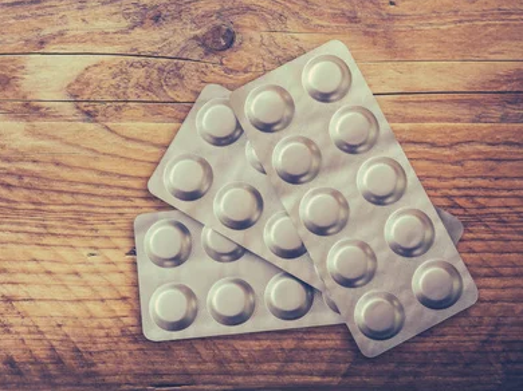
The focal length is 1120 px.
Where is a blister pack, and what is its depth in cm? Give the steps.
Location: (217, 283)
Edges: (140, 272), (456, 237)
Size in pixels = sqrt((456 - 140)**2 + (272 - 237)**2) = 318 px
Real size ~ 10.0 cm
Distance from the camera = focal length * real size / size in pixels = 1120 * 10.0 / 318 = 35.2 cm
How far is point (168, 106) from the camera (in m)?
0.357
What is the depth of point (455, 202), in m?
0.352
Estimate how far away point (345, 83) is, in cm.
35.1
